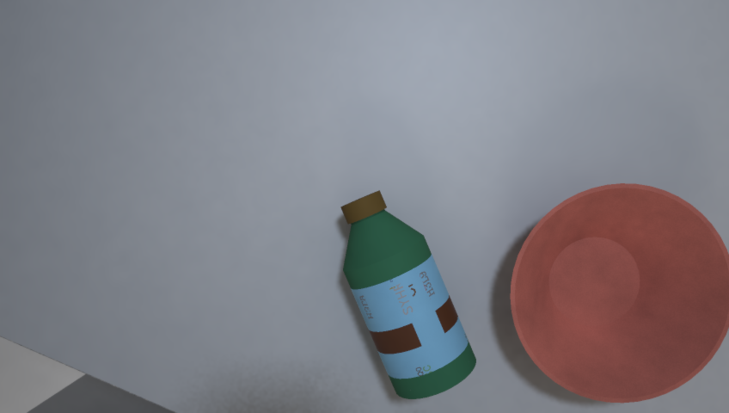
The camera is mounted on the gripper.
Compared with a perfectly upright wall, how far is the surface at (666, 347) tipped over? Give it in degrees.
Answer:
43
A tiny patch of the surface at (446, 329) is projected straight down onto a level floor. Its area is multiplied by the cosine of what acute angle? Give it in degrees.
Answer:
40
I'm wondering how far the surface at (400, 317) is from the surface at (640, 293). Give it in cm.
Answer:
19.3
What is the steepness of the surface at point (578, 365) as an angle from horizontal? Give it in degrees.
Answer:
47
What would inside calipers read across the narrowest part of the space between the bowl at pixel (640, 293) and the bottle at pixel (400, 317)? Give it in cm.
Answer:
3.3
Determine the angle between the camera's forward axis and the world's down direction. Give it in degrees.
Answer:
3
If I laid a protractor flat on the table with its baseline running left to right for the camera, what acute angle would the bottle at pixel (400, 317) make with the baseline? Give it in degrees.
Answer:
67
